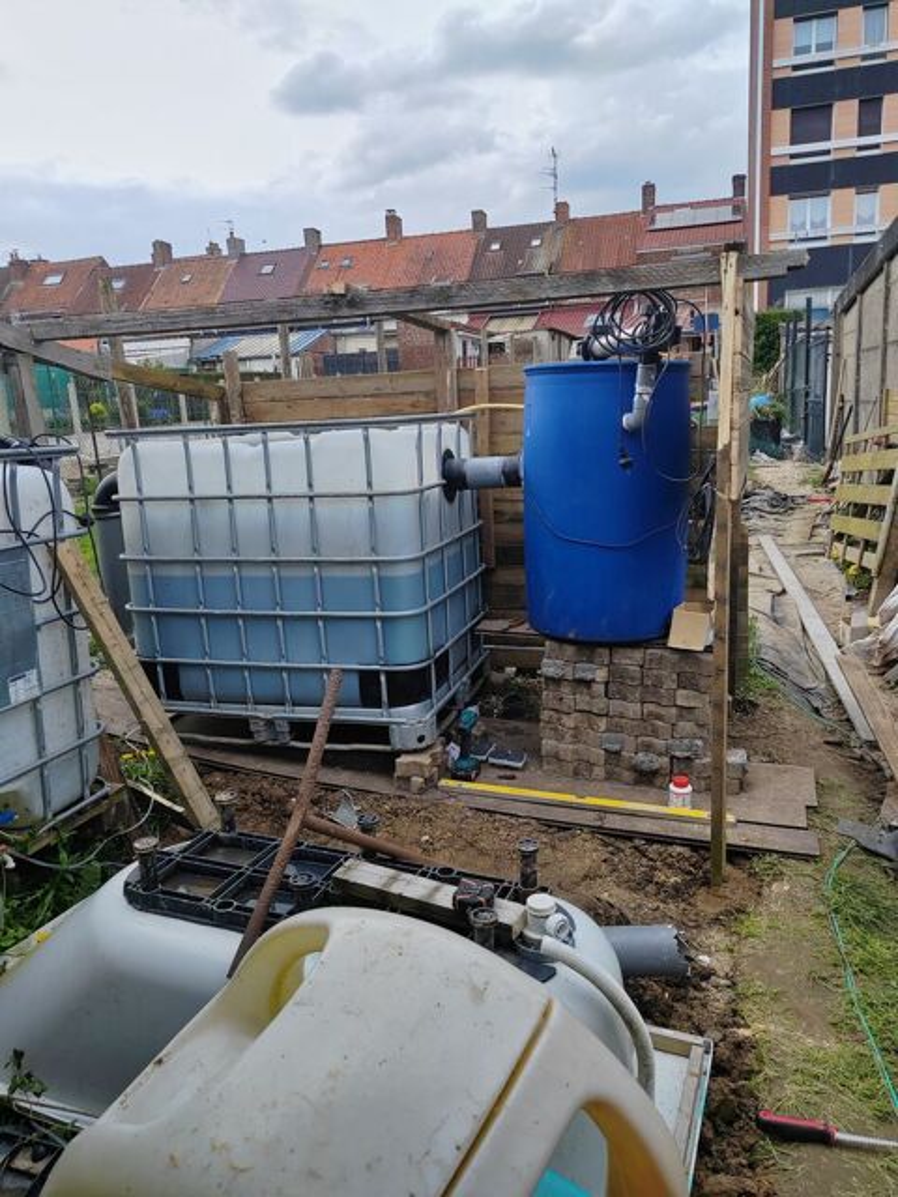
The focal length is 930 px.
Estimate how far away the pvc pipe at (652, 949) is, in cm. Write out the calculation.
Endpoints: (603, 927), (689, 975)
True size ~ 24.0 cm
Size in pixels = sqrt((689 - 603)**2 + (975 - 927)**2) = 98 px
Distance from the camera = focal length * true size / size in pixels = 930 * 24.0 / 98 = 227.8 cm
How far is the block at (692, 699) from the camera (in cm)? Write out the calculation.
Endpoints: (675, 698), (709, 701)
True size ~ 11.8 cm
Size in pixels = sqrt((709 - 675)**2 + (701 - 698)**2) = 34 px
Distance from the camera = focal length * true size / size in pixels = 930 * 11.8 / 34 = 322.8 cm
